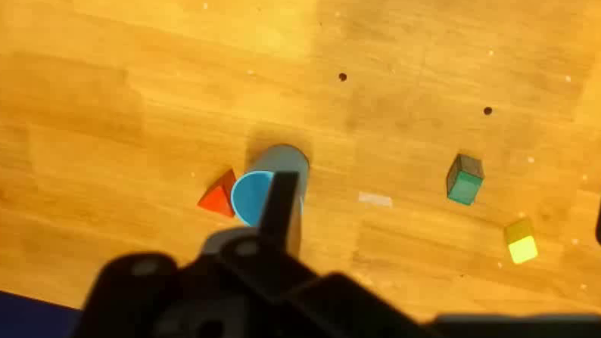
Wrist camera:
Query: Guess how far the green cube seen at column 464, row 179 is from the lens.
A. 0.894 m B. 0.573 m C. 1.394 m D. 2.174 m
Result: B.
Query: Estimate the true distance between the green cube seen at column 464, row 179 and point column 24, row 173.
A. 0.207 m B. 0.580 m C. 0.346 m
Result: B.
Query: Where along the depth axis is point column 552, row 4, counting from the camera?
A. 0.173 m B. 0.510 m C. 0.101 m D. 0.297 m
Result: B.
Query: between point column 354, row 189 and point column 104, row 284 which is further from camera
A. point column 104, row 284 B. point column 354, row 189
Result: B.
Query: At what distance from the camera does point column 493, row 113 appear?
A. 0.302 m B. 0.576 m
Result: B.
